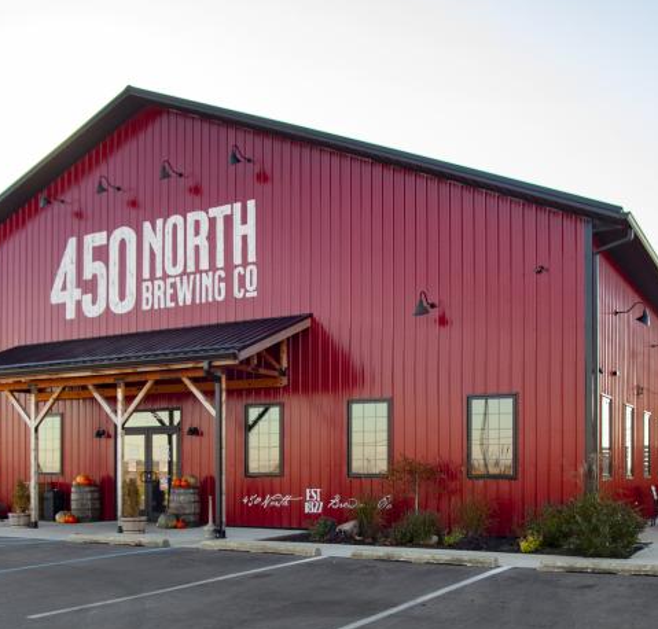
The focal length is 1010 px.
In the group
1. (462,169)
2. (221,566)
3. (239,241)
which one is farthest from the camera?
(239,241)

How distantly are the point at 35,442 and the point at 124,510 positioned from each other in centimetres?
304

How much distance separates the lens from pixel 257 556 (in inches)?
623

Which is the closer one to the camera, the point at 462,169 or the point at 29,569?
the point at 29,569

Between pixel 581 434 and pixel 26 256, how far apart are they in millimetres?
15196

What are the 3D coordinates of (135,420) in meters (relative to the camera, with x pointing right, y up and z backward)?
(-4.29, -2.35, -22.54)

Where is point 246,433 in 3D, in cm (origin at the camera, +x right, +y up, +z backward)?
(-166, -239, -2052)

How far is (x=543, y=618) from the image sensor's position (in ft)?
32.9

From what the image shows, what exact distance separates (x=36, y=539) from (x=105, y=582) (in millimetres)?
6858

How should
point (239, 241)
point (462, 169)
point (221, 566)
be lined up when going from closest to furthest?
1. point (221, 566)
2. point (462, 169)
3. point (239, 241)

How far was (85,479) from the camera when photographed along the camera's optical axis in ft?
74.1

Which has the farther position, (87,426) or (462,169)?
(87,426)

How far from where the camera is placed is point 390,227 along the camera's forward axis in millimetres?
18704

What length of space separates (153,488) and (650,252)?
37.3 feet

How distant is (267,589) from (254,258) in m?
9.65

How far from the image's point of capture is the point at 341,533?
57.8ft

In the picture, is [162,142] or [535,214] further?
[162,142]

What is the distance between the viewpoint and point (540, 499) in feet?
54.9

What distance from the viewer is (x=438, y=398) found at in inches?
705

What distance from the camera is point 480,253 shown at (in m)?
17.6

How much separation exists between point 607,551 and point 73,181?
1581cm

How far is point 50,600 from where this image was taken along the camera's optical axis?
38.2 ft

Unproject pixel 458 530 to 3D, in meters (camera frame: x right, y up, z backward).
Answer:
(2.11, -3.53, -16.65)
